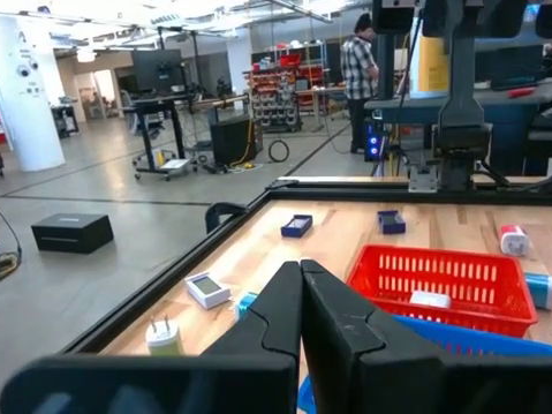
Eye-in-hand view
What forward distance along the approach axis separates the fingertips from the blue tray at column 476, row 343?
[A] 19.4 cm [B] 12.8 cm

[B] 12.8 cm

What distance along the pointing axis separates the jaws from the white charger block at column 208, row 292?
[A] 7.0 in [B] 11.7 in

[B] 11.7 in

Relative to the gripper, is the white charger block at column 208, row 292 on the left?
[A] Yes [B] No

[A] Yes

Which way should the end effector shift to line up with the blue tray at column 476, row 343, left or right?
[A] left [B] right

[B] right

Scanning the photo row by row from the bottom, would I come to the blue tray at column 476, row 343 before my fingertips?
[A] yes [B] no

[A] yes

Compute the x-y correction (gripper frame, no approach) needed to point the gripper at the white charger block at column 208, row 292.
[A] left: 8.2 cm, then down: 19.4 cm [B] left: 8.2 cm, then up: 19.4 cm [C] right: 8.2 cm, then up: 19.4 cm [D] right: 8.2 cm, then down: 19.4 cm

[A] left: 8.2 cm, then down: 19.4 cm

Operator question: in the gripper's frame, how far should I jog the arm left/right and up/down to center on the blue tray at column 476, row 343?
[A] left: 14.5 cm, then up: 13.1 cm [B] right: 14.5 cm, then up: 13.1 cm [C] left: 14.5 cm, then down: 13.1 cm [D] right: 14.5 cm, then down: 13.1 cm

[D] right: 14.5 cm, then down: 13.1 cm

